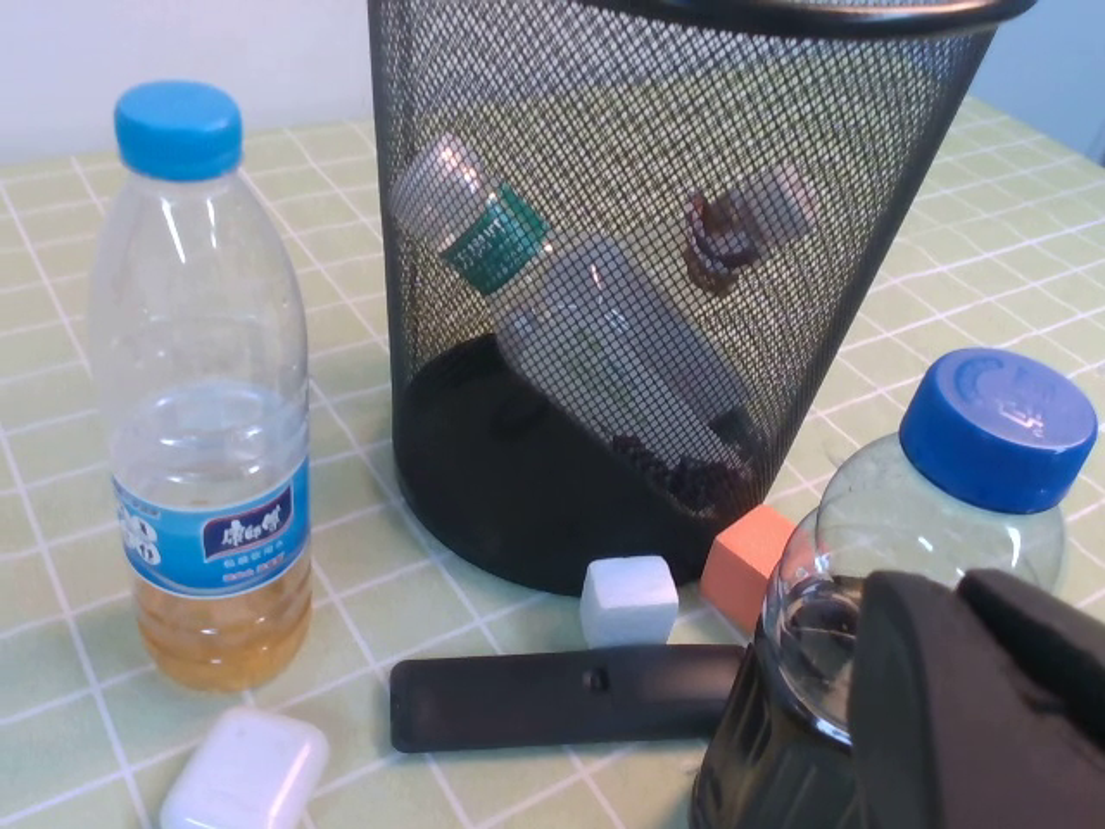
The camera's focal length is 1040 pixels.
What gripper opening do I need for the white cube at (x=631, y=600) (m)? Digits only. 0.04
